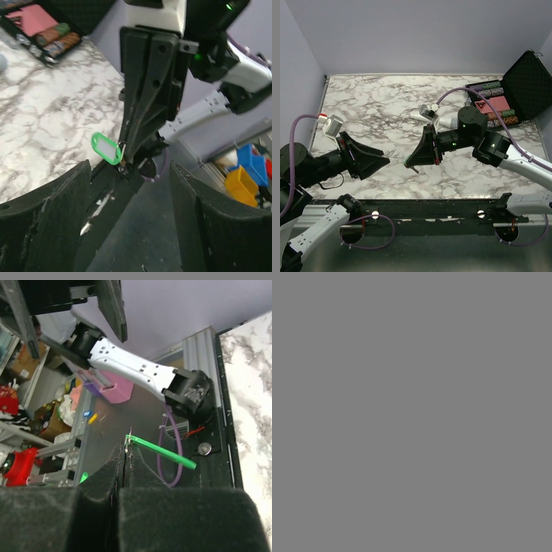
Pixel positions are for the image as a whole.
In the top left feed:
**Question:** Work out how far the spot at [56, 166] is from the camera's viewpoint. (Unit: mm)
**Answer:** about 551 millimetres

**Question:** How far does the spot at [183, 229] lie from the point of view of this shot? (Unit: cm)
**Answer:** about 10.2 centimetres

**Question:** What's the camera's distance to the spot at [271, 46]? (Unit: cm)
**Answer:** about 67.4 centimetres

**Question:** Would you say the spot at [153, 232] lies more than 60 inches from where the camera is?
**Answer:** no

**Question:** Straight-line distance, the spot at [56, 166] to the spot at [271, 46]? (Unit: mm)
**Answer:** about 720 millimetres

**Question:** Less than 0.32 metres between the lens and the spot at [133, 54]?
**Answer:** yes

